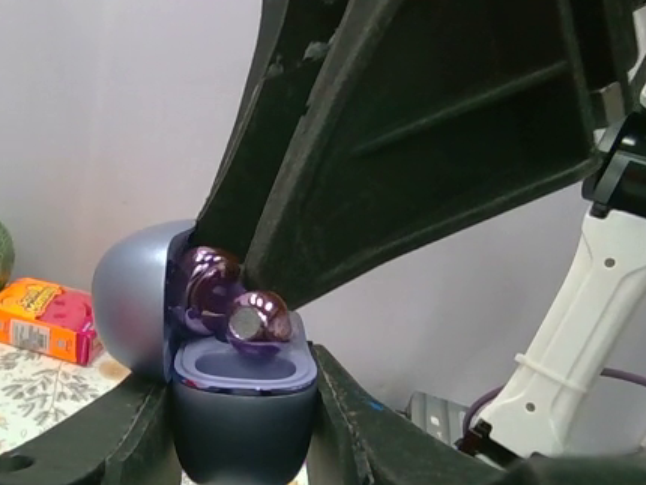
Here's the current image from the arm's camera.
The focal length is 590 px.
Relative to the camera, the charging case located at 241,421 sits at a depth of 3.9 inches.
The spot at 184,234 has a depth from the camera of 4.7 inches.
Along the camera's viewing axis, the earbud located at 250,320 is 4.4 inches out.
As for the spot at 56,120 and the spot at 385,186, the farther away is the spot at 56,120.
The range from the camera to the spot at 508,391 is 18.4 inches.
